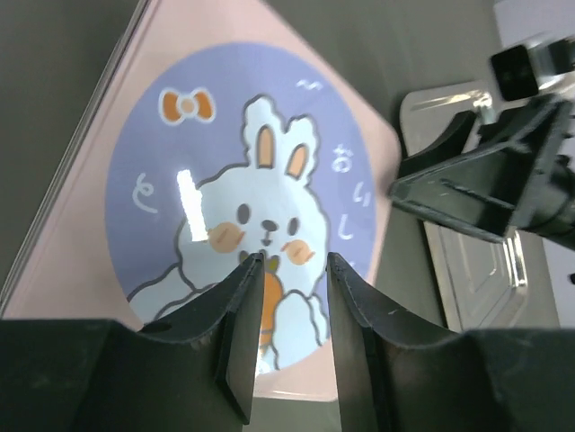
- viewer distance to the spot at pixel (309, 320): 189 millimetres
- camera range to the spot at pixel (524, 202): 221 millimetres
- the spot at pixel (522, 76) → the spot at pixel (298, 40) length: 193 millimetres
- est. distance the spot at pixel (37, 127) to the spot at pixel (524, 202): 278 millimetres
- the spot at pixel (109, 124) camera range: 123 millimetres
- proximity winner the spot at pixel (298, 40) vs the spot at pixel (522, 76): the spot at pixel (298, 40)
- the spot at pixel (13, 265) camera depth: 155 millimetres
- measured depth of the spot at pixel (37, 127): 166 millimetres
